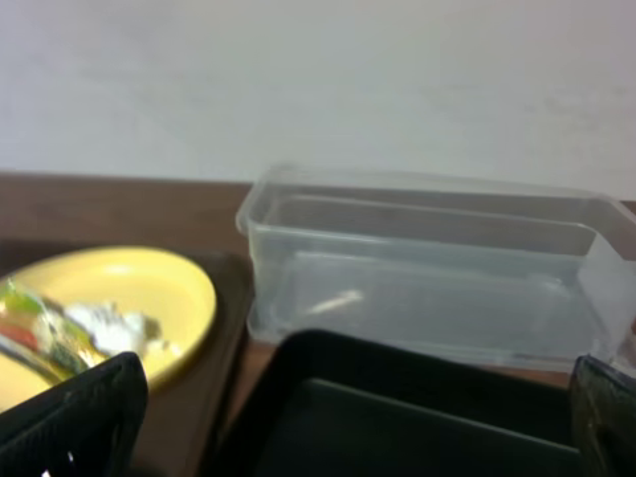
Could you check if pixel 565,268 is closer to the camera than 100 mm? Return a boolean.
false

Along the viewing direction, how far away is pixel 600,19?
500 mm

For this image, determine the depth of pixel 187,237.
492 mm

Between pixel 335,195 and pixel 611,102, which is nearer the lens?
pixel 335,195

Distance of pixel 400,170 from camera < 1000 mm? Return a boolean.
true

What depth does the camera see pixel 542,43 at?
516 mm

